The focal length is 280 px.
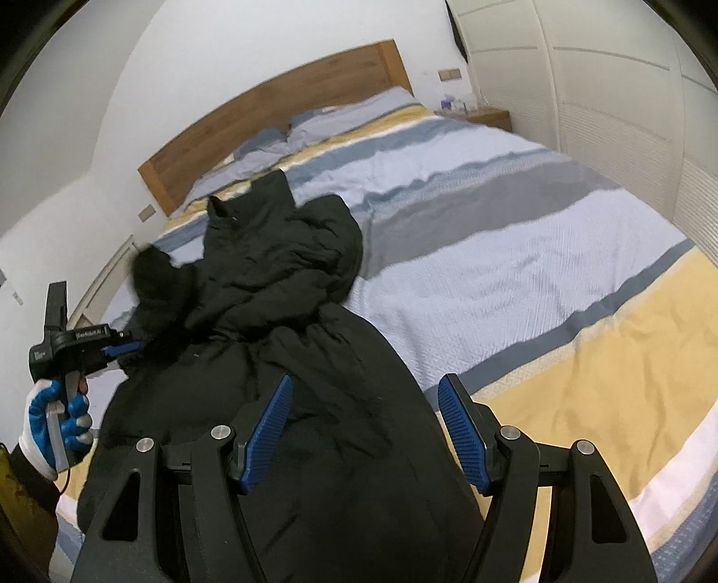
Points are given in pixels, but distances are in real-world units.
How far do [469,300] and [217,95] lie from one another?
5.926 ft

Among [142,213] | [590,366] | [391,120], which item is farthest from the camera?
[142,213]

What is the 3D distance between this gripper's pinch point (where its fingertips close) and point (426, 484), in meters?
0.083

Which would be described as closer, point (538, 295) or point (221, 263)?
point (538, 295)

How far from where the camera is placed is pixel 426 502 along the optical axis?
133 millimetres

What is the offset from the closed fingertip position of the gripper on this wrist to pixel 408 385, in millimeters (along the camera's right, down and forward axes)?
(33, 25, 78)

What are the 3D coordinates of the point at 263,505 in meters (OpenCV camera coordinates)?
(-0.078, 0.152, 0.159)

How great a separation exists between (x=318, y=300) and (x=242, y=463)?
0.244 m

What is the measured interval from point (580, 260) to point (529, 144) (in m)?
0.486

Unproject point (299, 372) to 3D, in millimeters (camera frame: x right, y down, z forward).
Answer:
(-58, 60, 236)

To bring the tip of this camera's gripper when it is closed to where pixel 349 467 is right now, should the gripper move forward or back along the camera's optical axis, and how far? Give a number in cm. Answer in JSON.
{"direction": "forward", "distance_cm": 4.5}

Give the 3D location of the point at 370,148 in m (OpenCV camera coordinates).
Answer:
(0.017, -0.539, 0.839)

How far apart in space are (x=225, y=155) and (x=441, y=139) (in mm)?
1362

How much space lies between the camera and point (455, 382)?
102mm

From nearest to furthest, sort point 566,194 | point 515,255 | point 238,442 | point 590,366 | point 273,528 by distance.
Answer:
point 238,442 < point 273,528 < point 590,366 < point 515,255 < point 566,194

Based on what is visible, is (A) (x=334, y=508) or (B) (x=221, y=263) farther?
(B) (x=221, y=263)

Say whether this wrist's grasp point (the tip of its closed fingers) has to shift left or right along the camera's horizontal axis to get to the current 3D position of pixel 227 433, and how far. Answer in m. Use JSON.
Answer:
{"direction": "left", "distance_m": 0.043}

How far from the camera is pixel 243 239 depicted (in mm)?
556

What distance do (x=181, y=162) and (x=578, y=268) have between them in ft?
6.573

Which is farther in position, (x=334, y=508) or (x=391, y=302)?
(x=391, y=302)

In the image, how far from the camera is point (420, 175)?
54.7 cm

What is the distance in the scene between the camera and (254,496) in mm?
163

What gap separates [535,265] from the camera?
271 mm

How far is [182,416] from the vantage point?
8.52 inches

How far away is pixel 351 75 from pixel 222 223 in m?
1.329

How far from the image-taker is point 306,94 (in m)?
1.243

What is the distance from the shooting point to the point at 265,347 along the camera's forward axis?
0.279 metres
